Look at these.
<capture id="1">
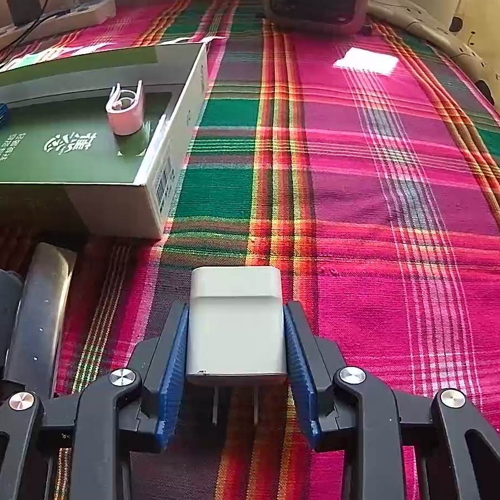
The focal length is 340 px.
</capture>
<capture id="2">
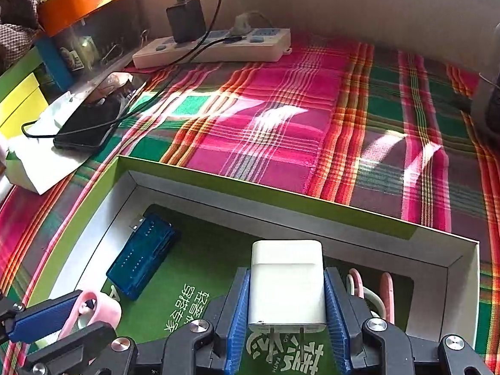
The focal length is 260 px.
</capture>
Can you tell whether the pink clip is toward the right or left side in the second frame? right
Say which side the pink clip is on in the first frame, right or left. left
